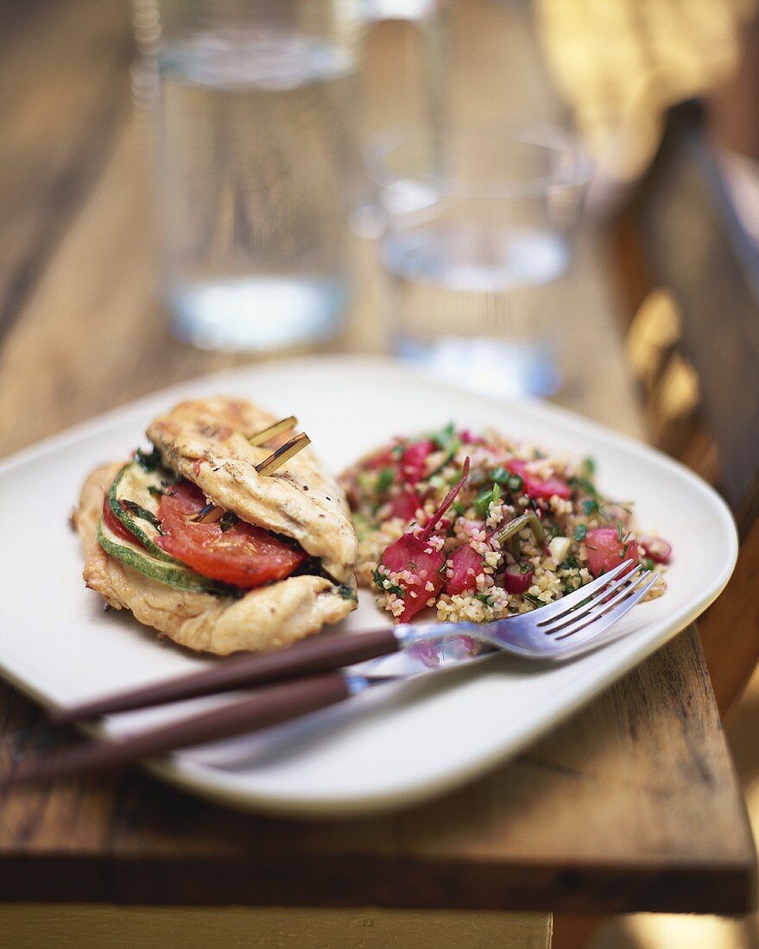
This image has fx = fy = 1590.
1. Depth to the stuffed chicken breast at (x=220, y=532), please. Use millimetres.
488 mm
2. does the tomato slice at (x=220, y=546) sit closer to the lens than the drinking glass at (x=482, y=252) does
yes
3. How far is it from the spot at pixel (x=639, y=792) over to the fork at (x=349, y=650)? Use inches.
3.7 in
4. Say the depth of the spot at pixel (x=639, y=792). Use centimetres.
45.2 cm
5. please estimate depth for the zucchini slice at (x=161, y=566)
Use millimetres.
482 mm
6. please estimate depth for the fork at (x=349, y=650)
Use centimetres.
44.1 cm
